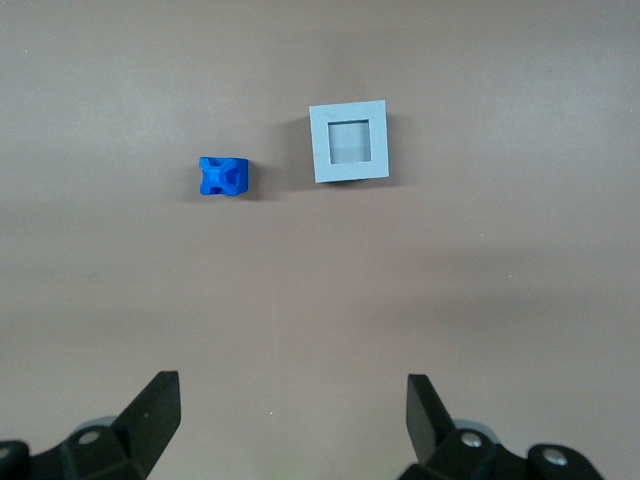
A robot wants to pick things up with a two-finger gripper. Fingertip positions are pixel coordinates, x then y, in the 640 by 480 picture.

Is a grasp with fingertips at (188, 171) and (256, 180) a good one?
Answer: Yes

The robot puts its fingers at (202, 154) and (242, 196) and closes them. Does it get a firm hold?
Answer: Yes

